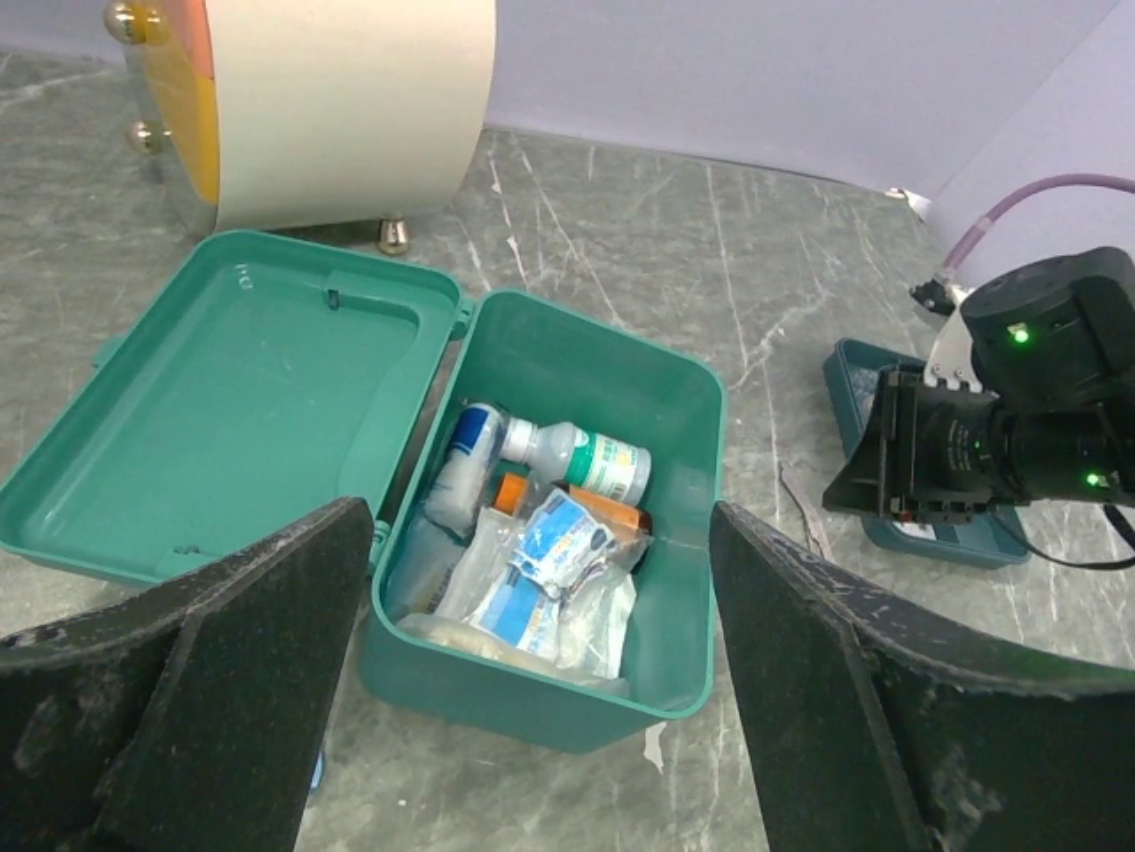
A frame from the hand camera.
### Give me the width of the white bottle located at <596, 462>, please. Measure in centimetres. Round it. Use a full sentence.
The estimated width of the white bottle located at <596, 462> is 3 cm.

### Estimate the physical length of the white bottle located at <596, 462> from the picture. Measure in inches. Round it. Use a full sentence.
End to end, the white bottle located at <596, 462> spans about 4 in.

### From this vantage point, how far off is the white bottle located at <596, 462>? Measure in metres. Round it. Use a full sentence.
The distance between the lens and the white bottle located at <596, 462> is 0.46 m.

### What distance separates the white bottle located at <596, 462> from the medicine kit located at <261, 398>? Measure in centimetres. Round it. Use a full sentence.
The distance of the white bottle located at <596, 462> from the medicine kit located at <261, 398> is about 21 cm.

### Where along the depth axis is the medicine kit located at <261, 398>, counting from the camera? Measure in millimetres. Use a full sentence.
The medicine kit located at <261, 398> appears at a camera distance of 361 mm.

